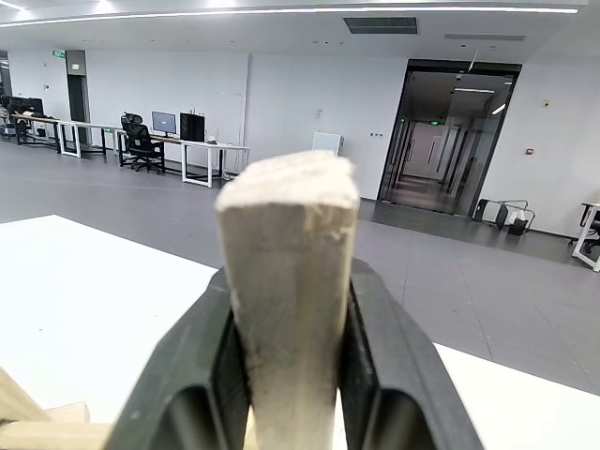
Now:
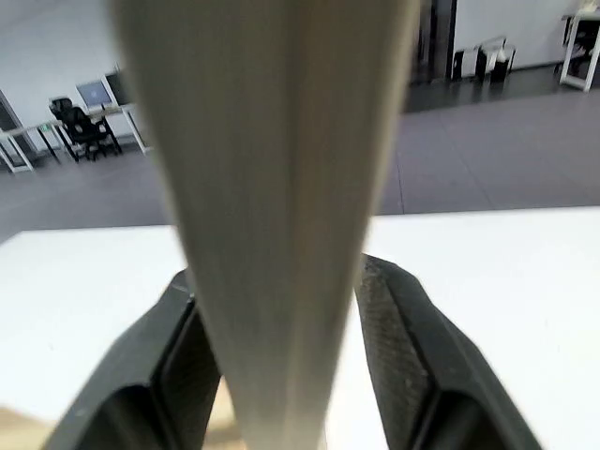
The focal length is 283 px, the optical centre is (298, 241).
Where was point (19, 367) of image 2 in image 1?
out of view
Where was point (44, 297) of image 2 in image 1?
[50, 286]
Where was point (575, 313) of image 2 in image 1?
out of view
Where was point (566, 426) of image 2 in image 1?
out of view
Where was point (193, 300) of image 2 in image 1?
on the gripper
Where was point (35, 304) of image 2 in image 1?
[39, 289]
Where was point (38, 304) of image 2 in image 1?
[42, 290]
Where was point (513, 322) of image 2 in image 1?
out of view
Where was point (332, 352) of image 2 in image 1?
on the gripper
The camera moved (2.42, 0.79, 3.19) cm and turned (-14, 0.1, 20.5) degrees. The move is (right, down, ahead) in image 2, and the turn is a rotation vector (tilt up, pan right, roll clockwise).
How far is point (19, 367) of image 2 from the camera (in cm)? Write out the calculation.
In image 1: out of view, so can't triangulate
Depth by eye ≈ 30.3 cm
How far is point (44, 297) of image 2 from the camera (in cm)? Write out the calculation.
In image 1: (50, 286)
Lens distortion: small
Without the rotation = (50, 286) rotated by (14, -0.1, -20.5) degrees = (78, 298)
Parallax in x = 78 − 44 = 34 px
Pixels from centre = 78 − 298 = -220 px
Depth = (focal length × move right − pixels from centre × move ahead) ÷ parallax = (283 × 2.42 − (-220) × 3.19) ÷ 34 = (684.86 − (-701.8)) ÷ 34 = 1386.66 ÷ 34 = 40.8 cm
